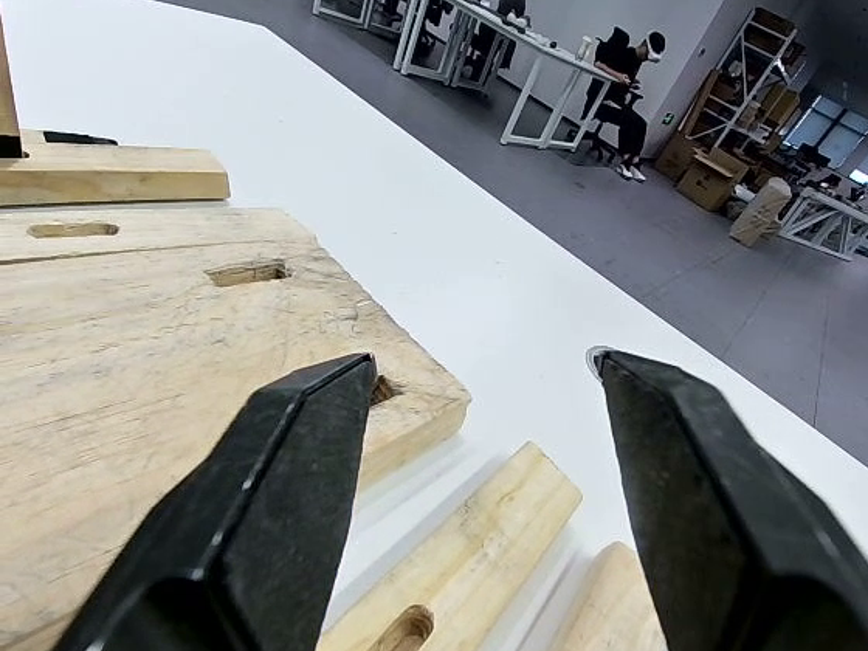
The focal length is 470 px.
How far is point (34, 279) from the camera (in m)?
0.17
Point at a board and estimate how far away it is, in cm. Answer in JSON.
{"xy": [425, 617], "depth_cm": 14.6}
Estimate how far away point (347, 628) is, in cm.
13.4
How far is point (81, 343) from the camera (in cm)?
16.2
